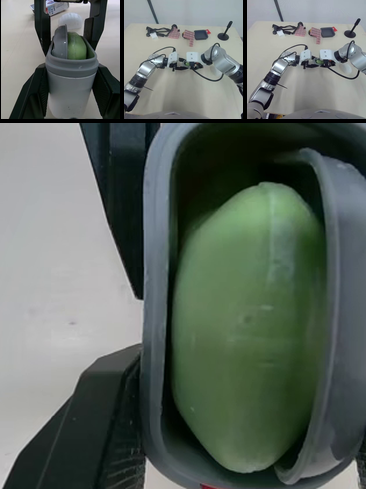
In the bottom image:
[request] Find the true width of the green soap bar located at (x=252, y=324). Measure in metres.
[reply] 0.022 metres
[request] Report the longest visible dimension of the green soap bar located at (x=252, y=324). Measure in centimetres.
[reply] 4.5 centimetres
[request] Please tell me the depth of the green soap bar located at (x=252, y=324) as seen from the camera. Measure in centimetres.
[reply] 6.3 centimetres
